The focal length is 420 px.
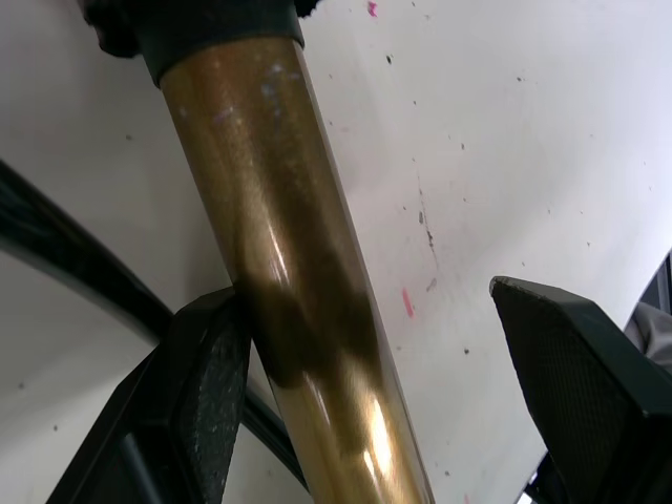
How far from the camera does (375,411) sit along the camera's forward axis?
9.2 centimetres

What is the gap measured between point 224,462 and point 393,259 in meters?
0.094

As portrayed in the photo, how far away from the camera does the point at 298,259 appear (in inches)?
3.23

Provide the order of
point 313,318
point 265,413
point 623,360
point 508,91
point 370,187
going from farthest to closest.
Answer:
point 508,91 → point 370,187 → point 265,413 → point 313,318 → point 623,360

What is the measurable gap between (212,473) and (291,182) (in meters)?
0.055

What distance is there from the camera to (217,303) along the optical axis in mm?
84

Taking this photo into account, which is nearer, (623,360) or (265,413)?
(623,360)

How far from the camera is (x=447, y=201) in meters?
0.171

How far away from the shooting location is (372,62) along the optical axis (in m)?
0.145

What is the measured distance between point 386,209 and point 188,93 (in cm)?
8.6

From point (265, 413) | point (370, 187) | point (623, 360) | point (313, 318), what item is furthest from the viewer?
point (370, 187)

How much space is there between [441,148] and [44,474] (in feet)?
0.530

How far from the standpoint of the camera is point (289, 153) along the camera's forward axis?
3.28 inches

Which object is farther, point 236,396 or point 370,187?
point 370,187

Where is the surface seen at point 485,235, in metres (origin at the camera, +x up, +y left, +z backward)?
(0.007, -0.069, -0.189)

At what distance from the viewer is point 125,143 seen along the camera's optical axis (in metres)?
0.094

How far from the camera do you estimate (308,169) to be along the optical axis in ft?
0.279

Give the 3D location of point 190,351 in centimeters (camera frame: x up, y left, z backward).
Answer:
(-1.7, 2.4, -6.9)

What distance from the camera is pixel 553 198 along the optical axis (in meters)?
0.227

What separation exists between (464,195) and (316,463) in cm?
12.6

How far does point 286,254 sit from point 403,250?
0.271 ft

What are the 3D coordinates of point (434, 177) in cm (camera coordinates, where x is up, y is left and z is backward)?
(2.9, -4.0, -16.6)

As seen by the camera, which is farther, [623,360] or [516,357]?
[516,357]
